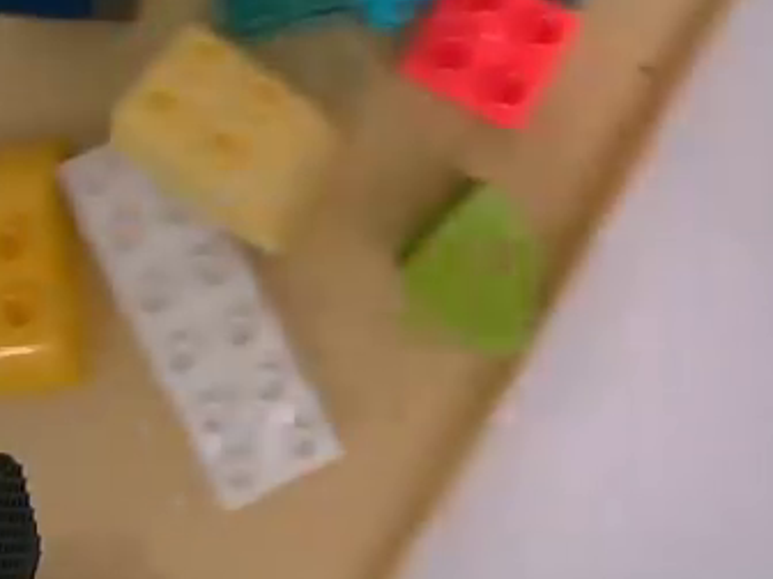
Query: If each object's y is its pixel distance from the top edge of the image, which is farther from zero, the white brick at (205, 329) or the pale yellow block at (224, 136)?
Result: the white brick
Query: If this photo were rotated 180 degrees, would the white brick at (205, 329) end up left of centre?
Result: no
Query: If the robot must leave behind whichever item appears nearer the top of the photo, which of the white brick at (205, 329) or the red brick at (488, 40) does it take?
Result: the white brick
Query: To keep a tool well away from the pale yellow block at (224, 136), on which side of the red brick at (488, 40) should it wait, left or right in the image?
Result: right
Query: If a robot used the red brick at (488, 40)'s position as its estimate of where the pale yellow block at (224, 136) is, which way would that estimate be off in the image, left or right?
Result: right
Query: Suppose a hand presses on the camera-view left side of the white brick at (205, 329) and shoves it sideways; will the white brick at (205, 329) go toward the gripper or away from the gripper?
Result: toward the gripper
